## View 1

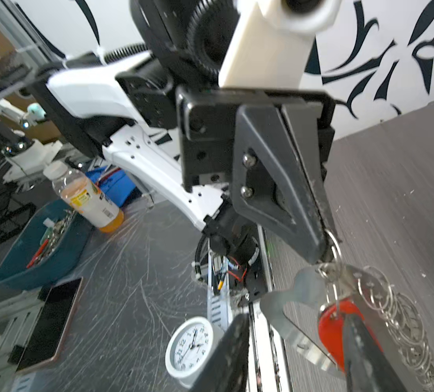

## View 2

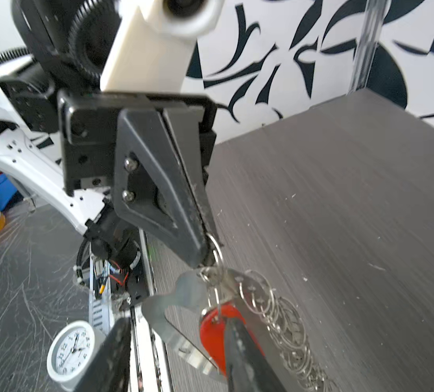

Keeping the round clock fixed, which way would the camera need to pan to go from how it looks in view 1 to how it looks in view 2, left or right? right
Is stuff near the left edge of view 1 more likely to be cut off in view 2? yes
